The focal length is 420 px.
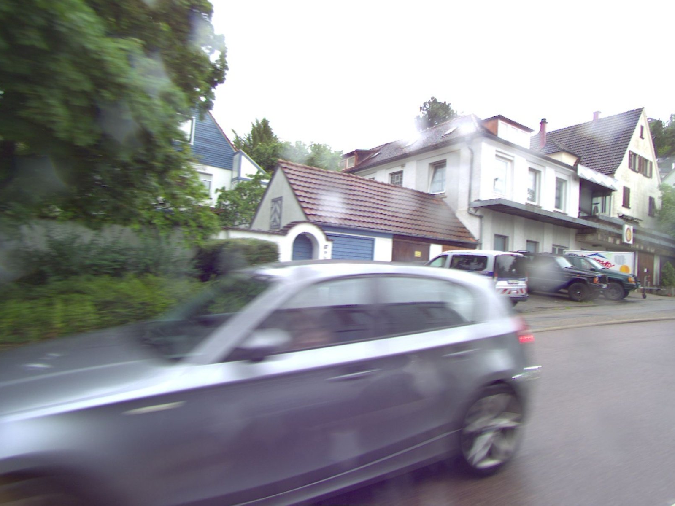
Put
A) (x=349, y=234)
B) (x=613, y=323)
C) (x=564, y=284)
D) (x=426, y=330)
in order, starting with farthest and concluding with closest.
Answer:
1. (x=564, y=284)
2. (x=349, y=234)
3. (x=613, y=323)
4. (x=426, y=330)

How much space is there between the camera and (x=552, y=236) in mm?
22733

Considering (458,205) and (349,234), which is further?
(458,205)

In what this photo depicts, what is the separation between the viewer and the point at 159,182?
995 cm

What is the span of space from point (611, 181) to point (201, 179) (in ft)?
93.9

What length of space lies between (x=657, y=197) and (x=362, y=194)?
2950 centimetres

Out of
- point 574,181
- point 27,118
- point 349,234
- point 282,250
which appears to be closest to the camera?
point 27,118

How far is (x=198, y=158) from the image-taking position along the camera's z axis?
78.8ft

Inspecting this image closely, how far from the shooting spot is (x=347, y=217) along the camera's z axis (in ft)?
49.8

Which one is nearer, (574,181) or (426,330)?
(426,330)

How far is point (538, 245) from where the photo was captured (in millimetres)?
21870

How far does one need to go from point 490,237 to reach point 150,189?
15.3m

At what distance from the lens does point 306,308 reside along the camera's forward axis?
2.72 meters

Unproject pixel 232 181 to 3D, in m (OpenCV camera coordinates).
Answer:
(-5.21, -3.42, 20.73)

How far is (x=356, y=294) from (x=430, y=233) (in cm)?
1512

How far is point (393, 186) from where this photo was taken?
19257mm

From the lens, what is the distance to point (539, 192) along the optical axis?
72.4 feet

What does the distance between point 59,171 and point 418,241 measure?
13.1 metres

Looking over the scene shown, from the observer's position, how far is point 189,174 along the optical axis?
23.9 meters

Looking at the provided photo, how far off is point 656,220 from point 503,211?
17726 millimetres

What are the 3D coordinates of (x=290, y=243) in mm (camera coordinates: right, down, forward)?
(-1419, -275, 12638)

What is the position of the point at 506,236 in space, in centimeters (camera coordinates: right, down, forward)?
(831, -78, 2027)
